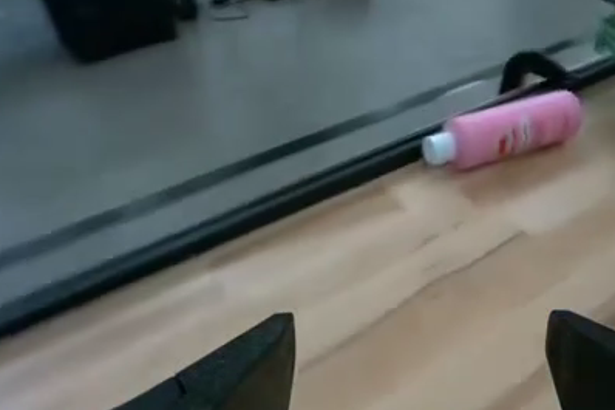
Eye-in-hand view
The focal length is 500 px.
Input: Would the pink paint bottle at (521, 126) be cut away before the middle if you cropped the photo bit by bit from its left side?
Output: no
Input: Gust hitting the white cap at (439, 144) on its centre-facing side: would it move right or left in the photo?
Output: right
Input: If a plan requires the pink paint bottle at (521, 126) to be right of the gripper in the camera view, is that requirement met?
Output: yes
Input: To separate the white cap at (439, 144) from the gripper, is it good advice to move the white cap at (439, 144) toward the camera image's left?
Output: no
